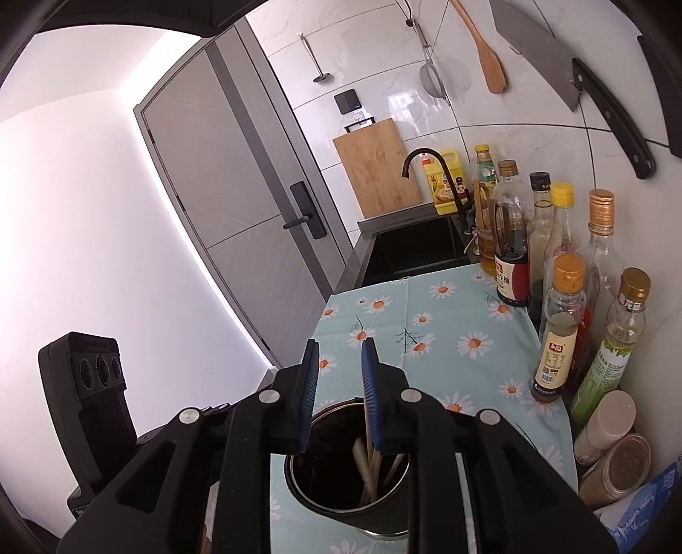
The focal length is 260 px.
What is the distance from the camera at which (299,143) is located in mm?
998

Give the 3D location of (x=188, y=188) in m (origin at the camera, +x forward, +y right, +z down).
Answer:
(1.236, -0.846, -0.535)

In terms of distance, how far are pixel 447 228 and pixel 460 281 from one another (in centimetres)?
46.9

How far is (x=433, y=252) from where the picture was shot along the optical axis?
3.306 ft

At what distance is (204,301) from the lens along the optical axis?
58.67 inches

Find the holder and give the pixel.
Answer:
(341, 511)

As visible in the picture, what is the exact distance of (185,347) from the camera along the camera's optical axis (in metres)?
1.298

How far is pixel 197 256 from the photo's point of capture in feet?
4.862

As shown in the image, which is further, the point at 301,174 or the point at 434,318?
the point at 301,174

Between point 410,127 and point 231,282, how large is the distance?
1306 mm

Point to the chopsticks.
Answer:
(369, 463)

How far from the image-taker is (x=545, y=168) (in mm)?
287

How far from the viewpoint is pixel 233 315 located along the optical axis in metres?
1.684

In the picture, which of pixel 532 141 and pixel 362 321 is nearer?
pixel 532 141

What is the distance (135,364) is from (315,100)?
1.485m

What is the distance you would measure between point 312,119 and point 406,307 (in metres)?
0.848

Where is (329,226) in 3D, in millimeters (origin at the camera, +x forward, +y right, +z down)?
(1187, -40, -261)

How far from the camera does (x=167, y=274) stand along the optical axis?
127.4 centimetres

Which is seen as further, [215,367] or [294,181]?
[215,367]
